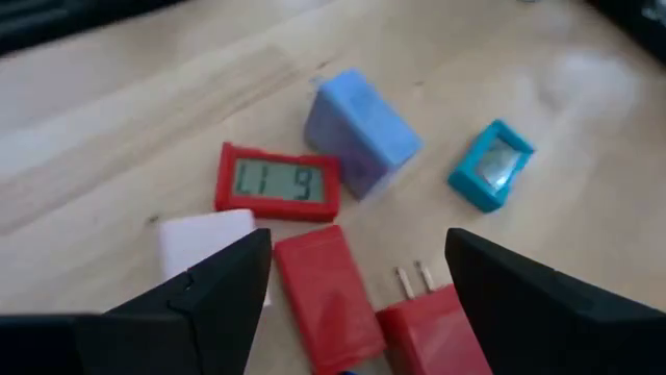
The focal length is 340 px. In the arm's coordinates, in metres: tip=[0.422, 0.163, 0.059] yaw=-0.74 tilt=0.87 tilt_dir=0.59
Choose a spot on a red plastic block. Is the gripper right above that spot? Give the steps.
Red plastic block: at (328, 286)
Where the gripper would land: (324, 278)
Error right in the picture ≈ 0.002 m
Error up in the picture ≈ -0.004 m
Picture right, in the arm's axes = (cos(yaw), sin(yaw)) = (cos(-0.74), sin(-0.74)) = (0.738, -0.674)
Picture up, in the arm's axes = (-sin(yaw), cos(yaw)) = (0.674, 0.738)
Move = error right × picture right + error up × picture up = 0.002 × (0.738, -0.674) + (-0.004) × (0.674, 0.738) = (-0.001, -0.004) m
Goal = tip + move = (0.422, 0.163) + (-0.001, -0.004) = (0.421, 0.159) m
Length of the move = √((-0.001)² + (-0.004)²) = 0.004 m
Lined up (within 0.02 m)? 0.004 < 0.02, so yes
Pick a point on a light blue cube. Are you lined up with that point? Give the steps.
Light blue cube: at (361, 131)
Where the gripper would land: (324, 278)
Error right in the picture ≈ 0.011 m
Error up in the picture ≈ 0.064 m
Picture right, in the arm's axes = (cos(yaw), sin(yaw)) = (cos(-0.74), sin(-0.74)) = (0.738, -0.674)
Picture up, in the arm's axes = (-sin(yaw), cos(yaw)) = (0.674, 0.738)
Move = error right × picture right + error up × picture up = 0.011 × (0.738, -0.674) + 0.064 × (0.674, 0.738) = (0.051, 0.040) m
Goal = tip + move = (0.422, 0.163) + (0.051, 0.040) = (0.473, 0.203) m
Length of the move = √(0.051² + 0.040²) = 0.065 m
Lined up (within 0.02 m)? 0.065 ≥ 0.02, so no
